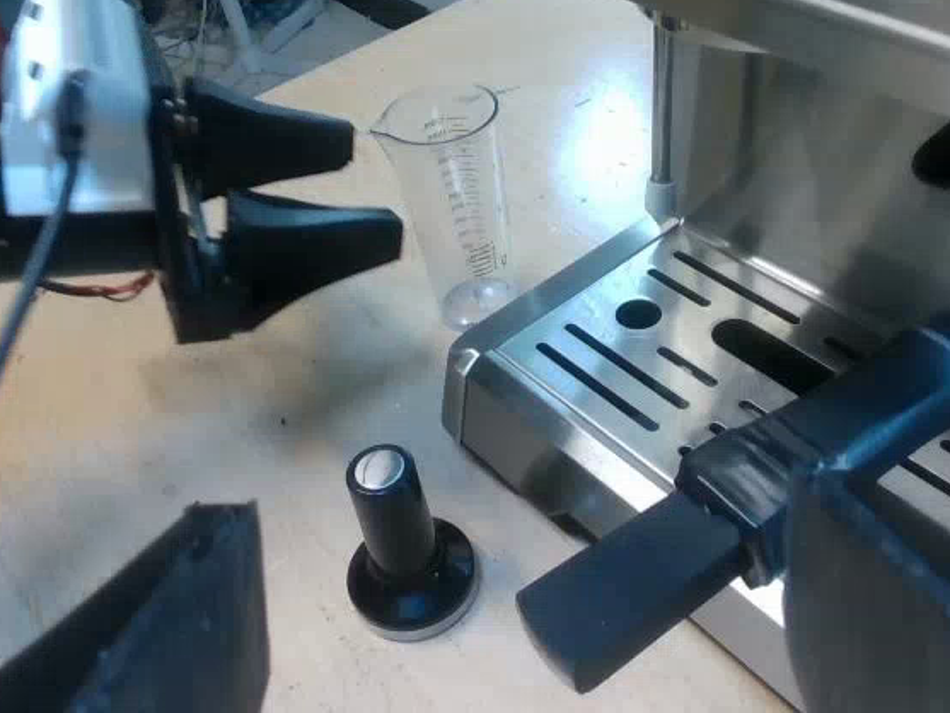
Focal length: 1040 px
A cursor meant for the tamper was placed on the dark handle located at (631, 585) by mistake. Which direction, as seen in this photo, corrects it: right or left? left
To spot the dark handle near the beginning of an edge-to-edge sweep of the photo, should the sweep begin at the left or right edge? right
